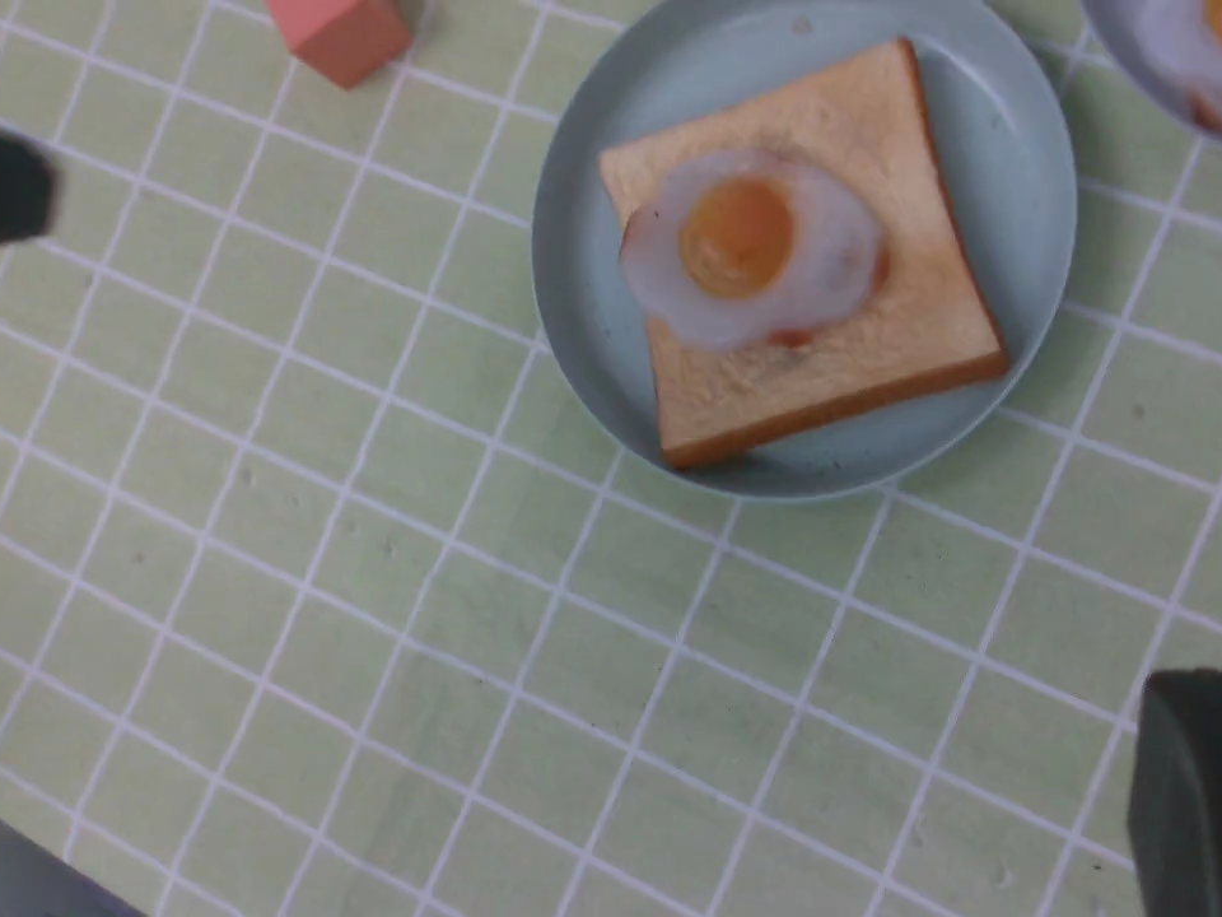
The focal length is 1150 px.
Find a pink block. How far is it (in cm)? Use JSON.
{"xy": [358, 46], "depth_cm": 43.3}
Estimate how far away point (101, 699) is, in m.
0.458
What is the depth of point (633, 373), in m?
0.415
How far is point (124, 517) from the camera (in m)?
0.466
